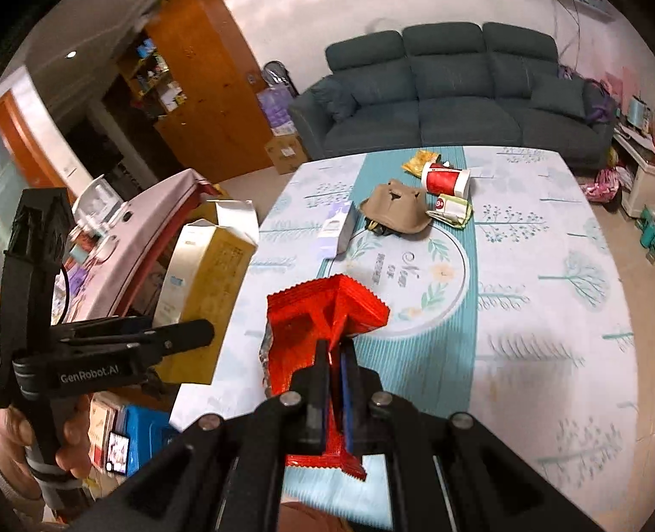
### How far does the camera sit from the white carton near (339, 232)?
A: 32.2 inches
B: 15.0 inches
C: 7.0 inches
B

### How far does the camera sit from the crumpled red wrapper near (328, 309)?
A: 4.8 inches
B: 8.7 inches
A

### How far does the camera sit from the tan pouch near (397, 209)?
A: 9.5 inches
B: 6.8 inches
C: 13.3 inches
C

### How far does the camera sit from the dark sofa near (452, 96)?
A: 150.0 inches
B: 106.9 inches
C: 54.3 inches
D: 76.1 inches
C

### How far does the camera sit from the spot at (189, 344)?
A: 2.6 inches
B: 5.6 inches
B

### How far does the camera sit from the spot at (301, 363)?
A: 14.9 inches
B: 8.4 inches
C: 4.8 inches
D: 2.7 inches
C

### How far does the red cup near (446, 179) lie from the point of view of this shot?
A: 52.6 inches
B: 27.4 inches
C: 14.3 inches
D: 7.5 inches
C

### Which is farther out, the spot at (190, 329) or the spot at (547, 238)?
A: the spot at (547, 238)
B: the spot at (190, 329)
A

